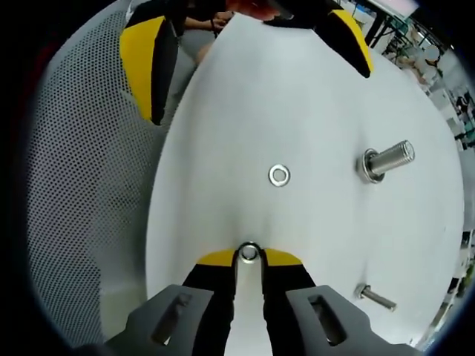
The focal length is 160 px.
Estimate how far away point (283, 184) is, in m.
0.133
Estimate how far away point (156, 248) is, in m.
0.125
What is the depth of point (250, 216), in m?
0.129
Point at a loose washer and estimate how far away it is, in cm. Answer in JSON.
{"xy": [280, 176], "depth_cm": 13.5}
